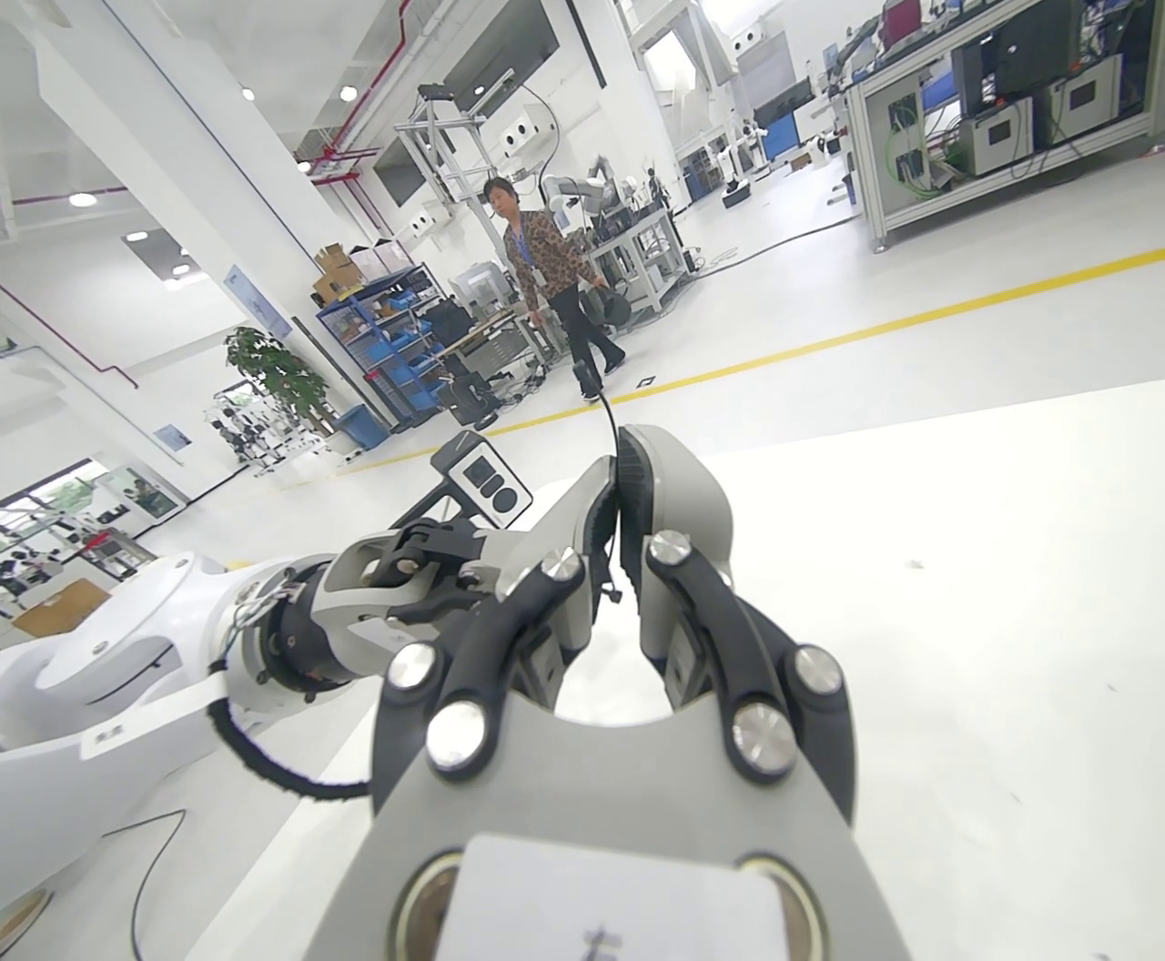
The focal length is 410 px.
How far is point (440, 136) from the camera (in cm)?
343.9
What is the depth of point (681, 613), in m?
0.08
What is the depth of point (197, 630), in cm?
19.0
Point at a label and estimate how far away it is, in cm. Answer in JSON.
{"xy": [568, 902], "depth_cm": 4.4}
